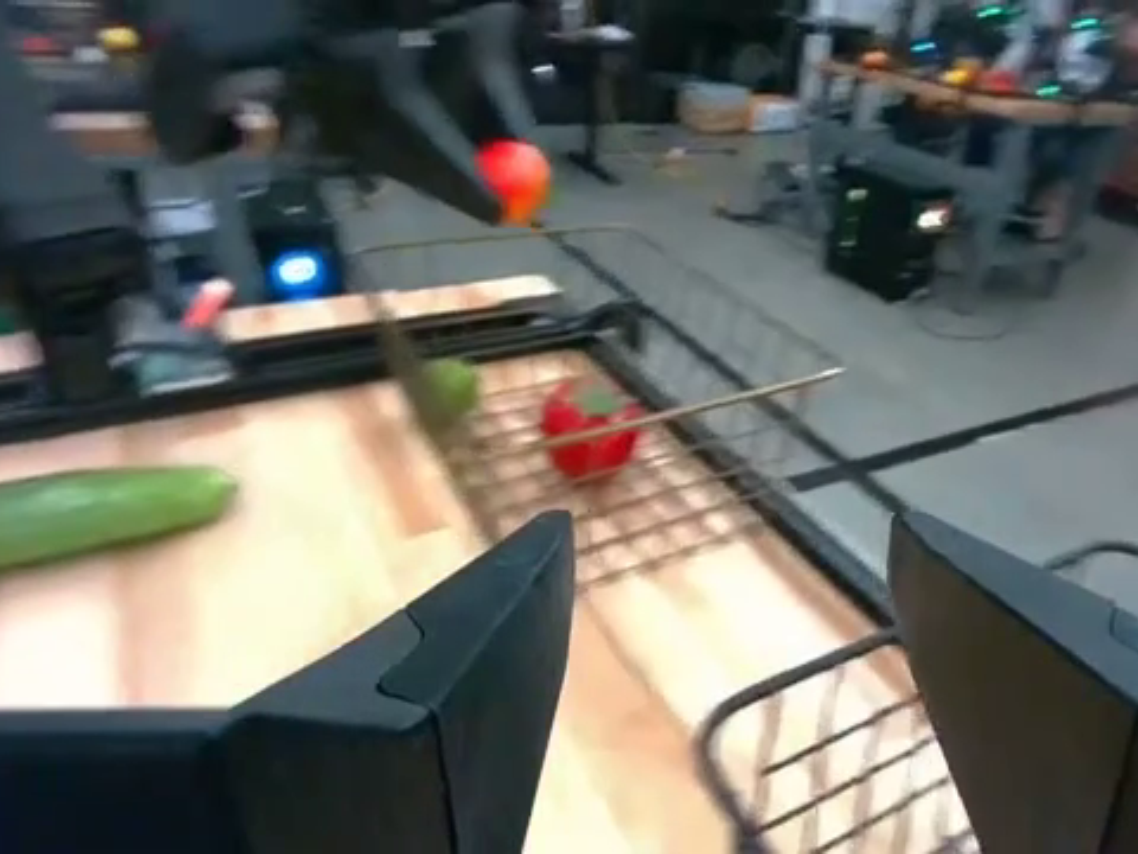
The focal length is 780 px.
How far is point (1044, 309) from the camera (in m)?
3.390
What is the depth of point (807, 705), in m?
0.385
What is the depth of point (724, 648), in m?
0.412
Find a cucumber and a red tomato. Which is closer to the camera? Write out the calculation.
Cucumber: at (48, 518), depth ≈ 40.5 cm
Red tomato: at (510, 162), depth ≈ 30.7 cm
Depths: 30.7 < 40.5
Answer: red tomato
